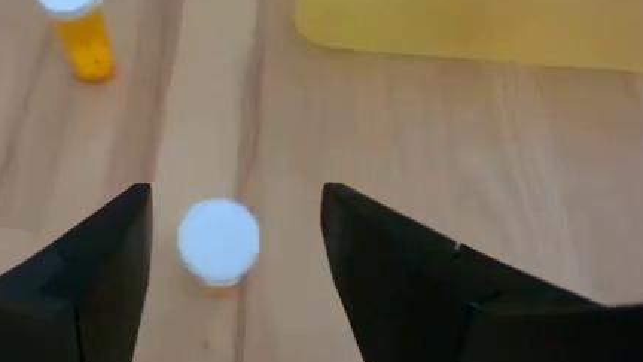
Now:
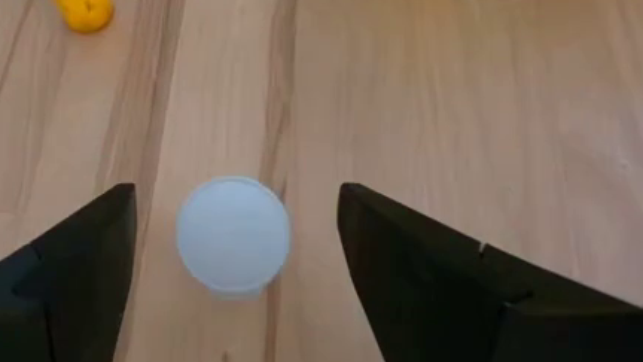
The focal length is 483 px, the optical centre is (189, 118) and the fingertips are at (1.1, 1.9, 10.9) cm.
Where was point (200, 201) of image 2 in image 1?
[192, 217]
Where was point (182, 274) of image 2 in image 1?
[179, 277]
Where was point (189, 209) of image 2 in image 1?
[184, 223]
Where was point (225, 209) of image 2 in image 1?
[212, 222]
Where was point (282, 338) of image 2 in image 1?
[250, 328]
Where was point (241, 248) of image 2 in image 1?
[226, 247]
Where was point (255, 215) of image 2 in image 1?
[234, 226]
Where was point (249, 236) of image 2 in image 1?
[232, 238]
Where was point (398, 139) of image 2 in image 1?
[341, 169]
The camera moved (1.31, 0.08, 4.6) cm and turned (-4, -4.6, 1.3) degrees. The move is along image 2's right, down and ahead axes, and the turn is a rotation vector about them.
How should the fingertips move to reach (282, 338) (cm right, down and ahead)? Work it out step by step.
In image 1: (250, 328)
Lens distortion: small
Corrected for the turn = (250, 328) rotated by (4, 4.6, -1.3) degrees = (292, 290)
Parallax in y = 290 − 338 = -48 px
Pixels from centre = 290 − 118 = 172 px
Depth = (focal length × move down − pixels from centre × move ahead) ÷ parallax = (483 × 0.08 − 172 × 4.6) ÷ (-48) = (38.64 − 791.2) ÷ (-48) = -752.56 ÷ (-48) = 15.7 cm
Right of the camera = (x − centre x) × depth ÷ focal length = (282 − 189) × 15.7 ÷ 483 = 3.0 cm
Down from the camera = (y − centre y) × depth ÷ focal length = (338 − 118) × 15.7 ÷ 483 = 7.2 cm
From the fingertips = (right, down, depth) − fingertips = (3.0, 7.2, 15.7) − (1.1, 1.9, 10.9) = (1.9, 5.3, 4.8) cm
Is that point where the fingertips would close? no
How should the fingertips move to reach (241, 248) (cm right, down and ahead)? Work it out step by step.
In image 1: (226, 247)
Lens distortion: small
Corrected for the turn = (226, 247) rotated by (4, 4.6, -1.3) degrees = (267, 211)
Parallax in y = 211 − 248 = -37 px
Pixels from centre = 211 − 118 = 93 px
Depth = (focal length × move down − pixels from centre × move ahead) ÷ parallax = (483 × 0.08 − 93 × 4.6) ÷ (-37) = (38.64 − 427.8) ÷ (-37) = -389.16 ÷ (-37) = 10.5 cm
Right of the camera = (x − centre x) × depth ÷ focal length = (241 − 189) × 10.5 ÷ 483 = 1.1 cm
Down from the camera = (y − centre y) × depth ÷ focal length = (248 − 118) × 10.5 ÷ 483 = 2.8 cm
From the fingertips = (right, down, depth) − fingertips = (1.1, 2.8, 10.5) − (1.1, 1.9, 10.9) = (0.0, 0.9, -0.4) cm
Is that point where the fingertips would close? yes
